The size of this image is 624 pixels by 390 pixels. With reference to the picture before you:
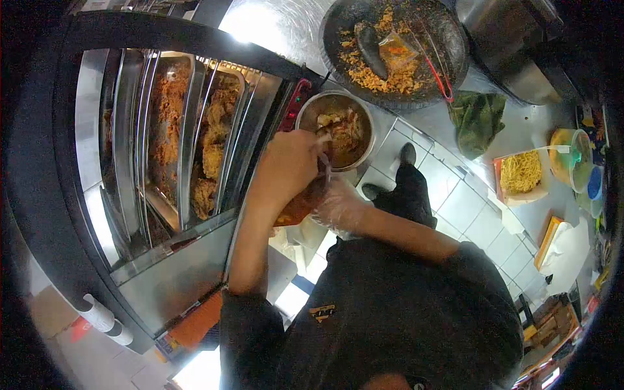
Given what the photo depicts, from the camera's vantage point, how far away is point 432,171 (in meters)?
1.114

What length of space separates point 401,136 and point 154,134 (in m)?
1.255

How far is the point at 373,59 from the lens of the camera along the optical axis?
0.343 m

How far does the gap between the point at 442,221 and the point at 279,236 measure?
1144 millimetres

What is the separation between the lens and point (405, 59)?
337 millimetres

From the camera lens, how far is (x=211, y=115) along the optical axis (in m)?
0.345

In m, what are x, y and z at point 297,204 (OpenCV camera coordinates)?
(-0.023, 0.015, 0.292)

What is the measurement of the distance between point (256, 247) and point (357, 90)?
0.358 metres

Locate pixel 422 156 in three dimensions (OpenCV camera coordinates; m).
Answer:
(0.692, -0.236, 1.120)

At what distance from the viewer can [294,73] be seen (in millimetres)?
373

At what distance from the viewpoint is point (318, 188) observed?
304 millimetres

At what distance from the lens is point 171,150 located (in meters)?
0.358

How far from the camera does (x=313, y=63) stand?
1.500 ft

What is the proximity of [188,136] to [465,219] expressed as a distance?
1.559 metres

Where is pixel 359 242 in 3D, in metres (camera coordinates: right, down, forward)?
(0.074, 0.077, 0.306)

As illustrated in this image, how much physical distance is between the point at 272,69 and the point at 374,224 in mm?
378

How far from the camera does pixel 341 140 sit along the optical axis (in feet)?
1.450
